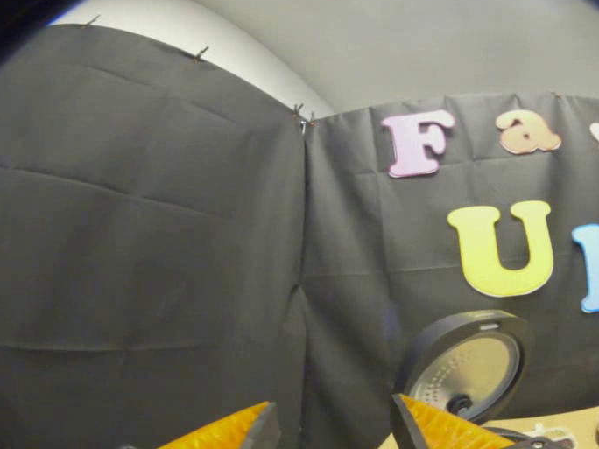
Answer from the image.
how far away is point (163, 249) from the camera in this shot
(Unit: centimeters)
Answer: 64.9
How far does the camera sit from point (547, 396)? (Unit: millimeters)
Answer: 408
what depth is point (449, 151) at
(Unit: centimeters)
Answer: 90.4
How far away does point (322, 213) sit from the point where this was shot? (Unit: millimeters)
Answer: 1069
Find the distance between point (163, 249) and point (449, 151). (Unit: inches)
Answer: 39.5
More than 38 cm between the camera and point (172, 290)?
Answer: Yes
